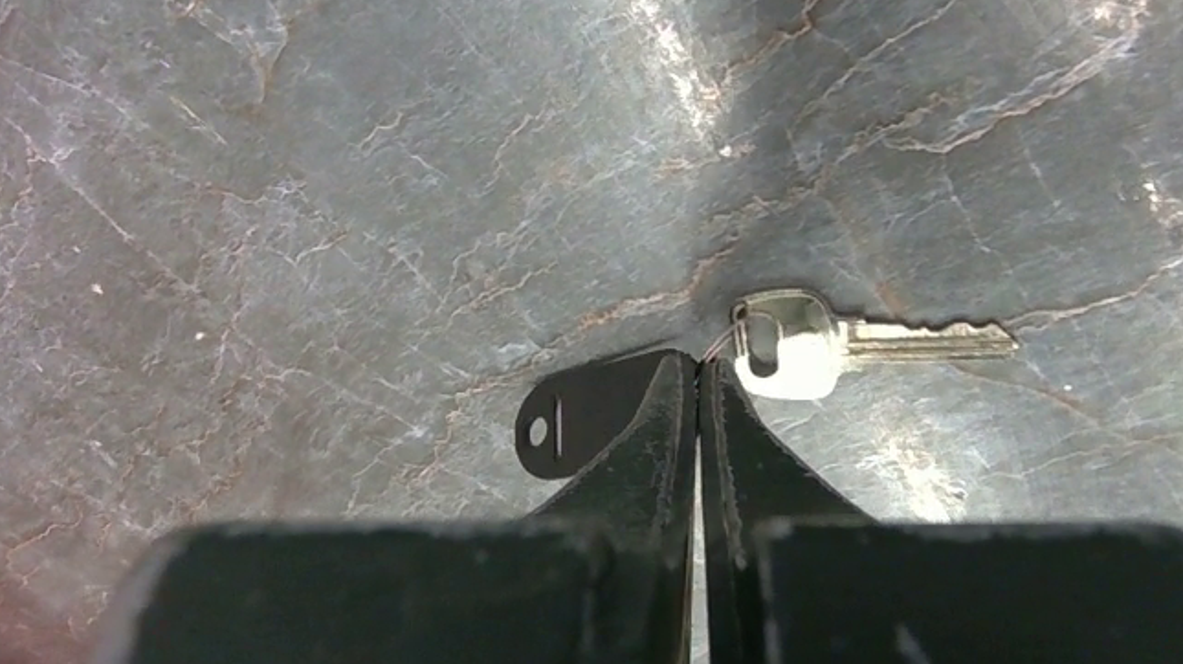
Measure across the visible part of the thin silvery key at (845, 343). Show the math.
Real size ≈ 5.3 cm
Endpoints: (736, 343), (1017, 343)
Apparent size = 1017 - 736 = 281 px
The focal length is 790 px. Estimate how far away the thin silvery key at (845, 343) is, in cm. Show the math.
Depth = focal length * real size / apparent size = 790 * 5.3 / 281 = 14.9 cm
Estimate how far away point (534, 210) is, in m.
0.151
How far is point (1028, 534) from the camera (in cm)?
3.4
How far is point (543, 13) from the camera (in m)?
0.130
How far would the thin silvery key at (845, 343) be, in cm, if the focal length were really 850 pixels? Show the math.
Depth = focal length * real size / apparent size = 850 * 5.3 / 281 = 16.0 cm
